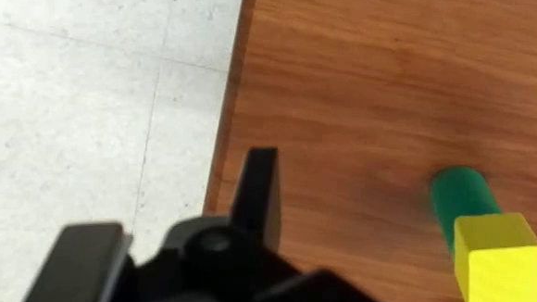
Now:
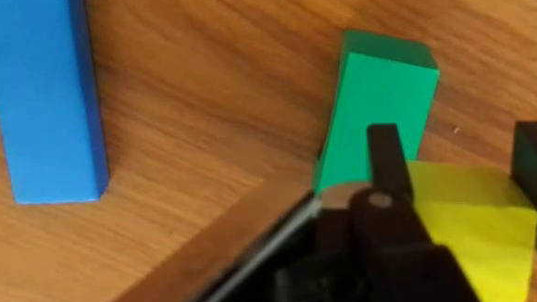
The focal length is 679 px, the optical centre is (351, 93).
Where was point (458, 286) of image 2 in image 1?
on the gripper
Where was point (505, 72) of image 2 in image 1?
out of view
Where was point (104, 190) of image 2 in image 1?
out of view
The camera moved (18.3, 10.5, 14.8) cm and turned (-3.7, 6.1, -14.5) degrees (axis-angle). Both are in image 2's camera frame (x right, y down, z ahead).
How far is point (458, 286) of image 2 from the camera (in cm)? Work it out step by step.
Match in image 1: it moves with the camera, so can't triangulate
Depth by eye ~ 9.4 cm
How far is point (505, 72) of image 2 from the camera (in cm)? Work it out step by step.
Match in image 1: out of view, so can't triangulate
Depth by eye ~ 24.9 cm
